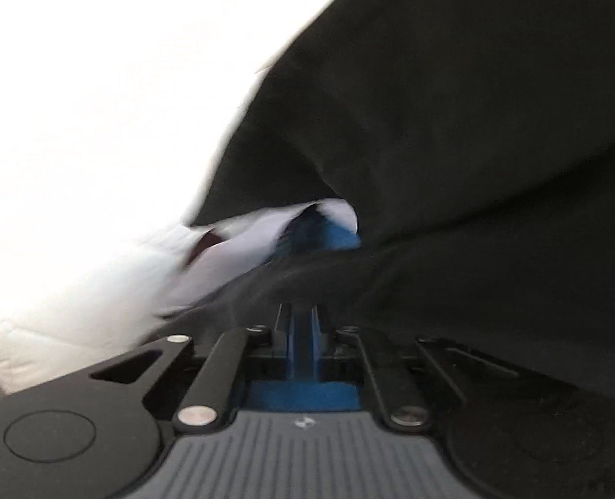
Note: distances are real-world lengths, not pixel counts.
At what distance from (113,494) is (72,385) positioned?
33 millimetres

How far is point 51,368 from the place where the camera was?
427 mm

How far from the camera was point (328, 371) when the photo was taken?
101 millimetres

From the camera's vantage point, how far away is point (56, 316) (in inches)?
16.90

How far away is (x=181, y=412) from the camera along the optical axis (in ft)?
0.205

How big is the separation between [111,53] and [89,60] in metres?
0.050

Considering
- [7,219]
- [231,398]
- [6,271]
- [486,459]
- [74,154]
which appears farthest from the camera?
[74,154]

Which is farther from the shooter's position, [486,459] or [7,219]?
[7,219]

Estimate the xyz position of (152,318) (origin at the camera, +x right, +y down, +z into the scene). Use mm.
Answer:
(-238, 109, 519)

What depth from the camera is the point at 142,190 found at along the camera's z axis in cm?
52.0

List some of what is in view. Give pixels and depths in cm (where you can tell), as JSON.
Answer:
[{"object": "bed", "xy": [23, 329], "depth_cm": 39.9}, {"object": "black pants", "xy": [485, 133]}]

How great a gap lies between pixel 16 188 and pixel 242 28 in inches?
25.40

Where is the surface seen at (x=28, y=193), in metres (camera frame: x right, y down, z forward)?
(-0.492, -0.089, 0.498)

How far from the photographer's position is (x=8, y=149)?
0.452 m

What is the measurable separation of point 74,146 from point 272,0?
0.661 m

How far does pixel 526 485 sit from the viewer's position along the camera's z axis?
0.040 meters

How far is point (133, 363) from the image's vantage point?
0.084 meters

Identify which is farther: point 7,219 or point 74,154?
point 74,154
